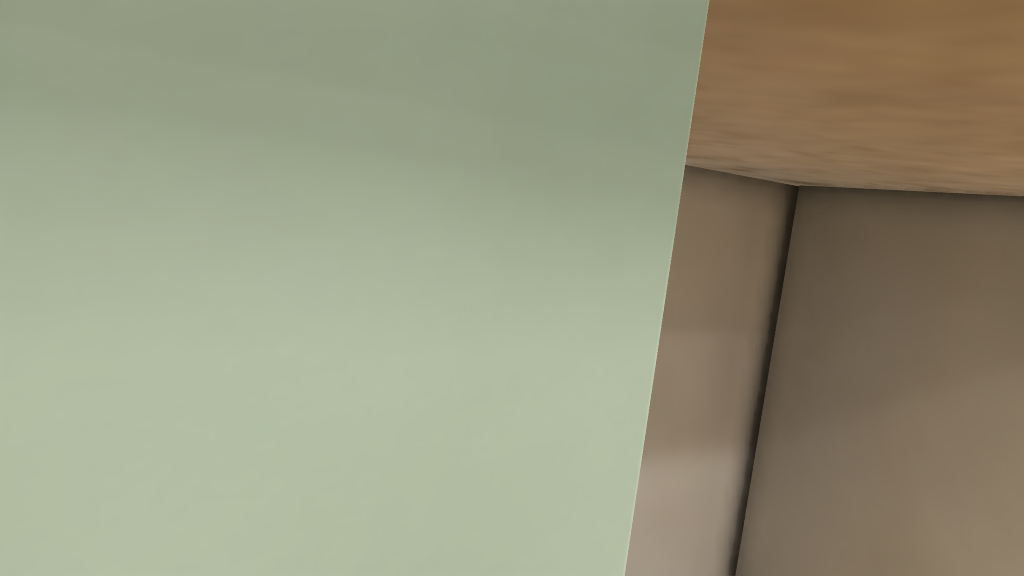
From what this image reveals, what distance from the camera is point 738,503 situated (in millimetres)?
1087

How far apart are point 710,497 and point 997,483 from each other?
0.36 metres

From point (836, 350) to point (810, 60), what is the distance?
0.73 metres

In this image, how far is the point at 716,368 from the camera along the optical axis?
3.339 ft

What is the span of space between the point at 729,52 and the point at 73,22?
0.924 feet

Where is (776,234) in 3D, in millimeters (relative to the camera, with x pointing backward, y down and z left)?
(-1039, -74, -365)

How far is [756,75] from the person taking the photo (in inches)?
14.32

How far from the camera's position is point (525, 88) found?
0.13 metres

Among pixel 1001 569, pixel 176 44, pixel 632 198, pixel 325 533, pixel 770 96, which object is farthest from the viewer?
pixel 1001 569

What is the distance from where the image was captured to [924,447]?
0.87 m

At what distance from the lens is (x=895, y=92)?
36.3 cm

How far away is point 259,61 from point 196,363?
0.04 meters

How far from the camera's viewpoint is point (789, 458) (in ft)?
3.34

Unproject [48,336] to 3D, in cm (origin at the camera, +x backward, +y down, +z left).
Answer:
(-10.0, 0.6, 6.1)

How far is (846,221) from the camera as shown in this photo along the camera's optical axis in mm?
963

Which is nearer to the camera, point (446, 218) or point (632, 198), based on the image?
point (446, 218)

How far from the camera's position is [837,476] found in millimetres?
957

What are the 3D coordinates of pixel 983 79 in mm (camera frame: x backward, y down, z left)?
(-316, -88, -198)

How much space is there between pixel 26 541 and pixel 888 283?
96.4 cm

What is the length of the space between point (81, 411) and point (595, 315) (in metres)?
0.09

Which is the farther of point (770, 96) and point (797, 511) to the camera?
point (797, 511)

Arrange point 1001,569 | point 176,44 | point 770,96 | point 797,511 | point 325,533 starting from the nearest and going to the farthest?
point 176,44, point 325,533, point 770,96, point 1001,569, point 797,511
